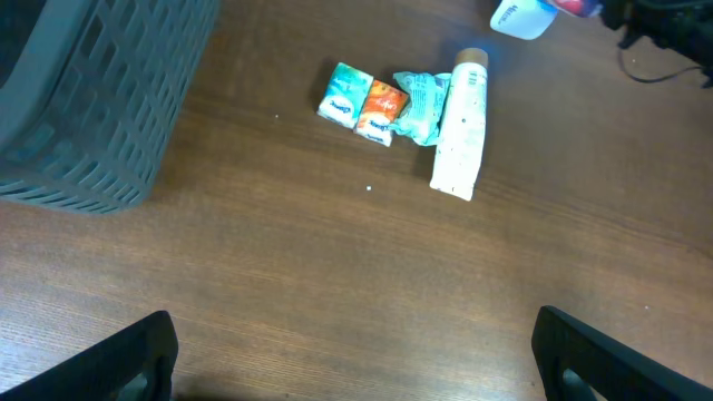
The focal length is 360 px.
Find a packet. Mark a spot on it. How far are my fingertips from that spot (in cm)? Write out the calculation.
Where the fingertips would meet: pixel (354, 329), depth: about 9.5 cm
Packet: pixel (387, 99), depth: about 46.9 cm
Forward = object depth - fingertip depth = 46.9 - 9.5 = 37.4 cm
Right of the fingertips: about 3.9 cm
Down from the fingertips: about -16.6 cm
Straight-line distance = sqrt(forward^2 + right^2 + down^2) = sqrt(37.4^2 + 3.9^2 + (-16.6)^2) = 41.1 cm
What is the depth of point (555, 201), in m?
0.528
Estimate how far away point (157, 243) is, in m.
0.407
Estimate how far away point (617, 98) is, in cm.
60.0
